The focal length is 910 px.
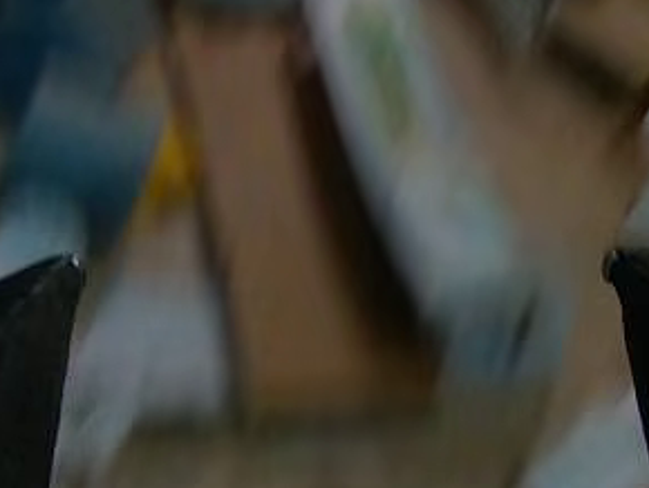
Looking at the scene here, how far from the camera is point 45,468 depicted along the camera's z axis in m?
0.09

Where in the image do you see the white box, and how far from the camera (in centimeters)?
(410, 148), 20.0 centimeters

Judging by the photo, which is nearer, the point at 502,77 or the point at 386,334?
the point at 386,334

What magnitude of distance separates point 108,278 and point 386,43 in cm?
9.4

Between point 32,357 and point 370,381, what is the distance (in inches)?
3.55

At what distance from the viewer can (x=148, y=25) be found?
228mm

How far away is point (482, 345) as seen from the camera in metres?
0.18

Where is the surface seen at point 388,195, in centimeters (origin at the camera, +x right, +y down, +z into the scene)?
(1.3, -1.0, 19.0)

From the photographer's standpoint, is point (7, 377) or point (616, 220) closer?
point (7, 377)

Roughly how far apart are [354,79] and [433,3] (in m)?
0.09

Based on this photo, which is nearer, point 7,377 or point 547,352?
point 7,377

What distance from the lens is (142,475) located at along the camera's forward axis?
0.514ft

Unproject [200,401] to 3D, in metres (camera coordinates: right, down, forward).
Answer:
(-0.023, 0.028, 0.165)

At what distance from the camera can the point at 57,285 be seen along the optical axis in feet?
0.33

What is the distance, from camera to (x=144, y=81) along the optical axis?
0.763ft

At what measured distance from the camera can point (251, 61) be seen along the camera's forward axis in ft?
0.80

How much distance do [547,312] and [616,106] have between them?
102mm

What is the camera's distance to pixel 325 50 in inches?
8.89
